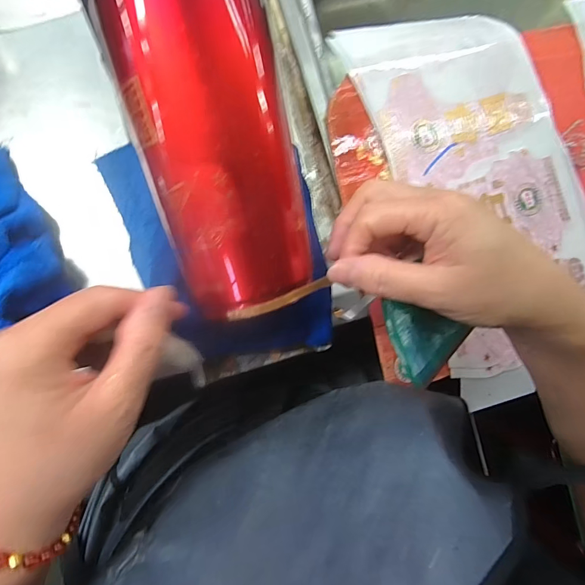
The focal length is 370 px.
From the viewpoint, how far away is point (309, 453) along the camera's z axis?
239 millimetres

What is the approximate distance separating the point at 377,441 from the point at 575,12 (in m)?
0.425

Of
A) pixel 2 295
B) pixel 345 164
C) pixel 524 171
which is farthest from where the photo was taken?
pixel 524 171

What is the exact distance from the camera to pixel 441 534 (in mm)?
180

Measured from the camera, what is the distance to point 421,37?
0.326 meters

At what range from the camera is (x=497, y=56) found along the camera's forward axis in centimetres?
33.2

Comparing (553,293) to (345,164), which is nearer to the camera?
(553,293)

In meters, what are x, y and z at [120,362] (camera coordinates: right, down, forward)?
(-0.080, 0.033, 0.168)

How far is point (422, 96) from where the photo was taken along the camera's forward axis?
1.030 feet

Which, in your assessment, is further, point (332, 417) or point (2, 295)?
point (332, 417)

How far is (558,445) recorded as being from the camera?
0.977 feet

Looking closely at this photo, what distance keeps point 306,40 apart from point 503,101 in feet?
0.590

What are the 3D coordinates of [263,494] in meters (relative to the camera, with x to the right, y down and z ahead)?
(-0.018, 0.122, 0.218)

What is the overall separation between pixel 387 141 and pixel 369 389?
0.201 meters

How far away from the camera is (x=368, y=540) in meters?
0.184

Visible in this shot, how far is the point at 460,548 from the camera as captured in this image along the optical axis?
6.93 inches

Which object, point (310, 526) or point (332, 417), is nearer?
point (310, 526)

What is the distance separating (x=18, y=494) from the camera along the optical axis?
15.3cm

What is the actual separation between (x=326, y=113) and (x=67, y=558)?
44.1cm

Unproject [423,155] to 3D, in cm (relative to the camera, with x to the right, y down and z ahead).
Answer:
(10.9, -11.5, 31.3)

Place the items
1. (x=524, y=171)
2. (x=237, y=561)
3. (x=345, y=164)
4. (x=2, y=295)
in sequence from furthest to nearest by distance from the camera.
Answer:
(x=524, y=171) > (x=345, y=164) > (x=2, y=295) > (x=237, y=561)

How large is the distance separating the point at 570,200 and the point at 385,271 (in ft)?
0.844

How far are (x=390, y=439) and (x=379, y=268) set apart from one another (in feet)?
0.350
